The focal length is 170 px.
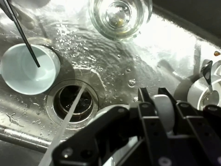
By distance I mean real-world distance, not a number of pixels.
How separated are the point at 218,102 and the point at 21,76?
41.2 cm

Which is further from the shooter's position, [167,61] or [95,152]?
[167,61]

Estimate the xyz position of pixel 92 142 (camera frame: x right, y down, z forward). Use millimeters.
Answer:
(-10, 32, 91)

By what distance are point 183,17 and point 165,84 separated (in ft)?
0.478

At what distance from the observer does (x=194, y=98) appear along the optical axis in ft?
1.060

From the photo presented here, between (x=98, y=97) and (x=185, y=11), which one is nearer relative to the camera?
(x=185, y=11)

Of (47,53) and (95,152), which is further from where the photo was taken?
(47,53)

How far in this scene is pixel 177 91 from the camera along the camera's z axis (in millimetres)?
382

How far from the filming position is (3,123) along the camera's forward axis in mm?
381

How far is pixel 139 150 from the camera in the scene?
0.279ft

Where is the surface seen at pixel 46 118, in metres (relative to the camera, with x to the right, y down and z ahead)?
(-0.141, 0.079, 0.388)

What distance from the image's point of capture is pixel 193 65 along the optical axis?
0.366 m

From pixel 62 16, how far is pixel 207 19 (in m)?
0.279

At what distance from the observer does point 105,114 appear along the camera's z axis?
11.7 centimetres

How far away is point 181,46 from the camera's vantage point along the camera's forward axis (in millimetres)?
354

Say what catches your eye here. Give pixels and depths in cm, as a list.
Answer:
- metal spoon [211, 97]: 34.4 cm
- loop handle [164, 113]: 13.0 cm
- round metal drain [67, 96]: 39.4 cm

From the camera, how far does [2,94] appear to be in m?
0.373

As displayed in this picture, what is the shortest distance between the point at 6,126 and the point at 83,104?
16.6 centimetres
